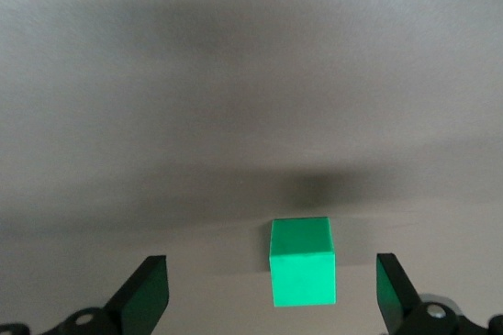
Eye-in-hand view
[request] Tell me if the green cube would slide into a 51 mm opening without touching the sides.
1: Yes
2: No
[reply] 1: Yes
